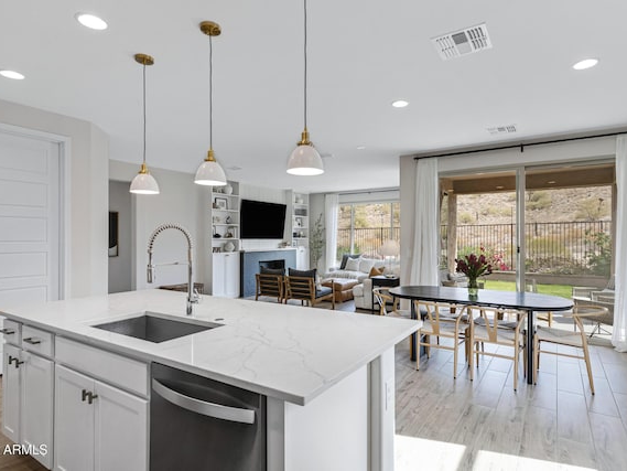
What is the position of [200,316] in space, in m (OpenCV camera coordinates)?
(-0.64, 0.46, 2.06)

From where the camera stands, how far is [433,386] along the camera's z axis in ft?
10.6

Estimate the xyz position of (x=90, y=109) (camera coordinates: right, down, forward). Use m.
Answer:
(-2.24, -1.27, 3.70)

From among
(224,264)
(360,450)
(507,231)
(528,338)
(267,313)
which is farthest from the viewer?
(224,264)

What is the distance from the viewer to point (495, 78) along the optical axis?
2.93 metres

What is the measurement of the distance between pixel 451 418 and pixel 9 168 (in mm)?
4525

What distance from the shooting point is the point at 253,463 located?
1.12 metres

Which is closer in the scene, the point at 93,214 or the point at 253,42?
the point at 253,42

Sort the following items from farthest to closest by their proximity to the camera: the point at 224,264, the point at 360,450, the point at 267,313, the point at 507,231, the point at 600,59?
1. the point at 224,264
2. the point at 507,231
3. the point at 600,59
4. the point at 267,313
5. the point at 360,450

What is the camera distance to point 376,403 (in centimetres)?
156

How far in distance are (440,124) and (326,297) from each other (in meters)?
4.05

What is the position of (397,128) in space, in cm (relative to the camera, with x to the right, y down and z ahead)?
(100, -127, 427)

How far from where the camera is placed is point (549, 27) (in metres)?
2.19

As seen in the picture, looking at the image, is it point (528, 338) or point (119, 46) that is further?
point (528, 338)

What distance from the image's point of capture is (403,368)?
3.67 metres

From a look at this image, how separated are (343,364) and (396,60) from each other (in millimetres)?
2272

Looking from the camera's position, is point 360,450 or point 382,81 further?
point 382,81

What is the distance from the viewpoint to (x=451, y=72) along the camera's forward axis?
9.25 ft

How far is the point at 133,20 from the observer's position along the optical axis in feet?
7.11

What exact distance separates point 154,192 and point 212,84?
1032 mm

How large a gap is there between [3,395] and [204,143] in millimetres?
3643

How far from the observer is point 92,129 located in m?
4.13

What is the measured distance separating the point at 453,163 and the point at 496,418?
3.65 metres
